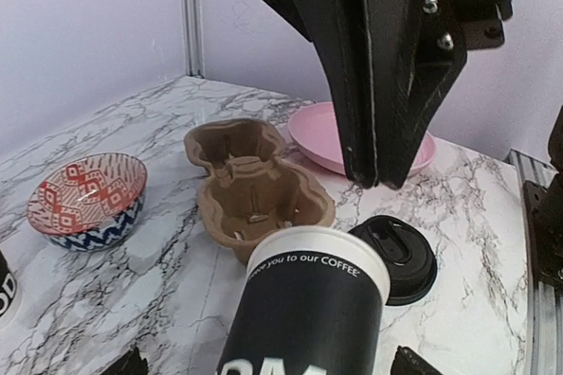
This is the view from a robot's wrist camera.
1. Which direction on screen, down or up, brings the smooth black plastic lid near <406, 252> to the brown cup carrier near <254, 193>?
up
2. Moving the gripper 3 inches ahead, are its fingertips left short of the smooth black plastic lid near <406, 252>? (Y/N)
Y
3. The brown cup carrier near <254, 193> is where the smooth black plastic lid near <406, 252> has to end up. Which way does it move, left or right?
left
